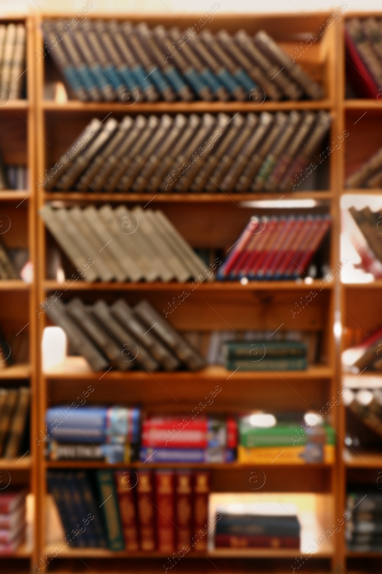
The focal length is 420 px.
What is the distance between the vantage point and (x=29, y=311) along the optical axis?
193cm

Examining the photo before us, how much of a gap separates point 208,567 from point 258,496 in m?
0.37

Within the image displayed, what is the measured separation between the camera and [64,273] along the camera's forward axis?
1879 millimetres

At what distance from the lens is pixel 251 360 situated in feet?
5.50

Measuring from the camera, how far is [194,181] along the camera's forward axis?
1668mm

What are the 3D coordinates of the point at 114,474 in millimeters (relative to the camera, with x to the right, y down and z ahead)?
(-305, 740, 1670)

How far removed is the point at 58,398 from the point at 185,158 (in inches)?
46.8

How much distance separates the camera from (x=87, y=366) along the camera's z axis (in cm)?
176

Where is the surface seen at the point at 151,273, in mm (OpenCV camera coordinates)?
(-152, -51, 1646)

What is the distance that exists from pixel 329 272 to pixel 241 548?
116 centimetres

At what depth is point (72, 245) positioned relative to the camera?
1.63 meters

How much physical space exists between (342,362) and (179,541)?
3.18 ft

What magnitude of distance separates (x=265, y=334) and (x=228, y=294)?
0.24 metres

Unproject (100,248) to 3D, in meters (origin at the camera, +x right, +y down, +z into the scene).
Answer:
(-0.35, -0.15, 1.64)

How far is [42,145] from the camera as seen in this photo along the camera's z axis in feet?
5.51

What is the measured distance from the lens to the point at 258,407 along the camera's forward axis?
193 centimetres

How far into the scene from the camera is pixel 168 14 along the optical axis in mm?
1655

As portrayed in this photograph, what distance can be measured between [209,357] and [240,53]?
125 centimetres
